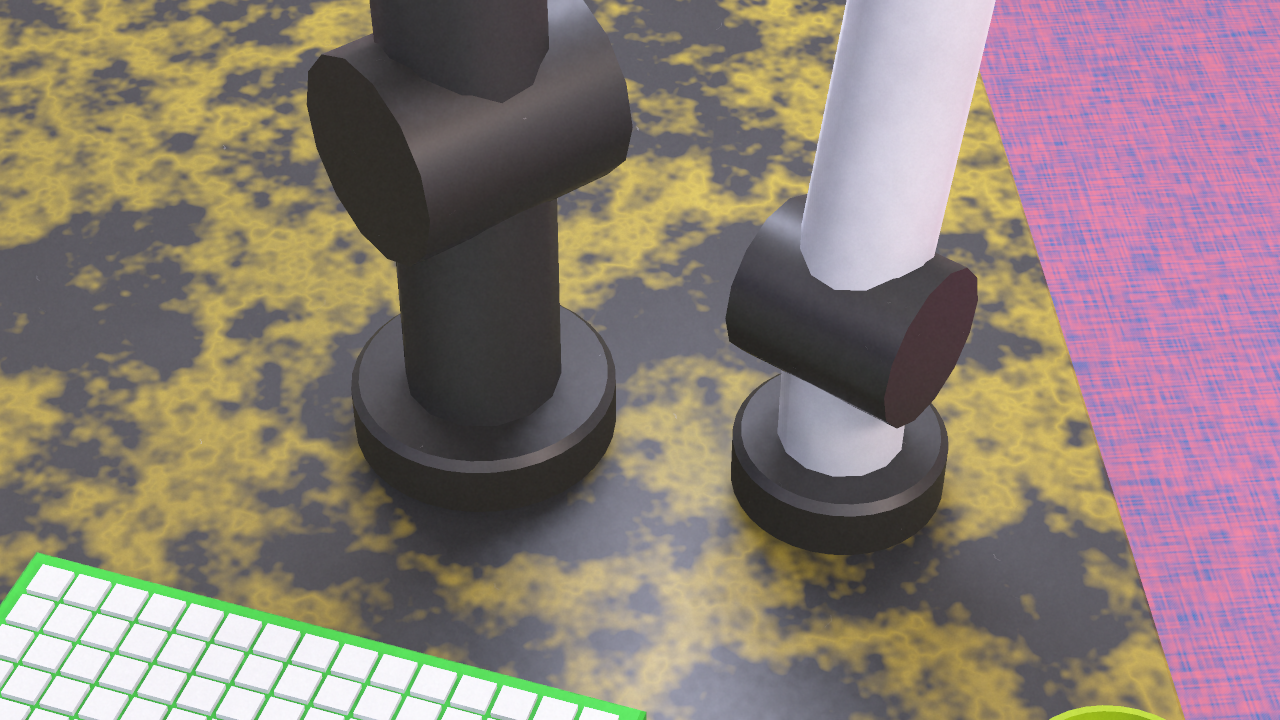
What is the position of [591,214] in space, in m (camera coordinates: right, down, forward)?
(-0.027, -0.081, 1.285)

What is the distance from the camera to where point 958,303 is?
1043 millimetres

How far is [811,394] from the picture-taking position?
1061 millimetres

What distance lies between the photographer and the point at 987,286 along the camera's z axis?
1.24 metres

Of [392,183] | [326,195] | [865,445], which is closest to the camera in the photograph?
[392,183]

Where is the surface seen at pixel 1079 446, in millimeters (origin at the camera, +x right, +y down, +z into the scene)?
(220, 43, 1155)

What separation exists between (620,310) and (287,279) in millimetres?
181

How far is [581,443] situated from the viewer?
3.657ft

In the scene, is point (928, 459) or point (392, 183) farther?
point (928, 459)

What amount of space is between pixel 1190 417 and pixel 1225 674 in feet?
0.95

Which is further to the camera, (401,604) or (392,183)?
(401,604)

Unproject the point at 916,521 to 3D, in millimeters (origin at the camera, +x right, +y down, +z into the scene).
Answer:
(132, 77, 1100)

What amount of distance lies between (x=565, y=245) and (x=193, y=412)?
0.23 m

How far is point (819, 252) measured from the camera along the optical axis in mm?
1020

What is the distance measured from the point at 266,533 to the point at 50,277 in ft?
0.76

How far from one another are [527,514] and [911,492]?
186mm

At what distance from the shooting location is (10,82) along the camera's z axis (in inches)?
54.00

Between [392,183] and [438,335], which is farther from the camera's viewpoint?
[438,335]

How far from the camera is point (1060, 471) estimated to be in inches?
44.99

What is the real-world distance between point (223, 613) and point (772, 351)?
0.28 m

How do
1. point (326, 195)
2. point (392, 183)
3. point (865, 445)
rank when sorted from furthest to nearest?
point (326, 195)
point (865, 445)
point (392, 183)

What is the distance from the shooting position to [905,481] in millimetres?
1089

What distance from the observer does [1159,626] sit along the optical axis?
187.1 cm
